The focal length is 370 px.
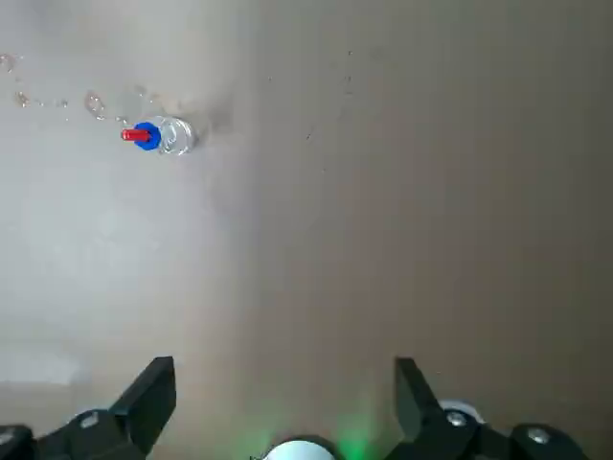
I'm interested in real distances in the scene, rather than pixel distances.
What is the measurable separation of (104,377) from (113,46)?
57.4cm

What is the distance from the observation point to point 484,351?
2.082 feet

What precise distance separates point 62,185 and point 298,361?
1.633 ft

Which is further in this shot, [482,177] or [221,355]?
[221,355]

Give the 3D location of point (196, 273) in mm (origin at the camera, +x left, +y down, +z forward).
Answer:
(189, 71, 631)

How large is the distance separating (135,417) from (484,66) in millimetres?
596

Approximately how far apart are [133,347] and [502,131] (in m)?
0.716

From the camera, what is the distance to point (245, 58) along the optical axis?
21.47 inches

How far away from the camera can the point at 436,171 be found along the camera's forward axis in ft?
1.865

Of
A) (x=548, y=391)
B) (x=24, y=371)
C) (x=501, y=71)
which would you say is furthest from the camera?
(x=24, y=371)

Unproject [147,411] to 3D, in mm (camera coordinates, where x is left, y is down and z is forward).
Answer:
(51, 57, 117)

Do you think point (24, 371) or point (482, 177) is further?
point (24, 371)

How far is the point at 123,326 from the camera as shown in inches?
26.07

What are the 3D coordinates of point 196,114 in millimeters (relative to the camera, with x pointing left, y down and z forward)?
(171, -180, 568)

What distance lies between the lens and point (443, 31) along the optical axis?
522mm

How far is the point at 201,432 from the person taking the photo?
70.5cm

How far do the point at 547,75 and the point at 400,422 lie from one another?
58.5cm

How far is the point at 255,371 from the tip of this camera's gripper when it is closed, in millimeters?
555

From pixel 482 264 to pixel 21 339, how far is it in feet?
2.720

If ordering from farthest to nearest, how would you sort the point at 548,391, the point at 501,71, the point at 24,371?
the point at 24,371 > the point at 548,391 > the point at 501,71

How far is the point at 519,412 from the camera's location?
0.658 meters

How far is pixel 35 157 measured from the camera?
0.599 m

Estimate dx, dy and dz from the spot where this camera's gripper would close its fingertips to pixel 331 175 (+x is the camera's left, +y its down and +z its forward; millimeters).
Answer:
(-46, -142, 424)

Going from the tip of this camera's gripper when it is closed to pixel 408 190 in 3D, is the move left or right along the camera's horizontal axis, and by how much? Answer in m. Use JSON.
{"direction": "right", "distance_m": 0.165}

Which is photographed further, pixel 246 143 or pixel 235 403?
pixel 235 403

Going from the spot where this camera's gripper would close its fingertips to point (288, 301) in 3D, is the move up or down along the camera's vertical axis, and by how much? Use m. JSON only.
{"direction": "down", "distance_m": 0.064}

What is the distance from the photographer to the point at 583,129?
0.543 metres
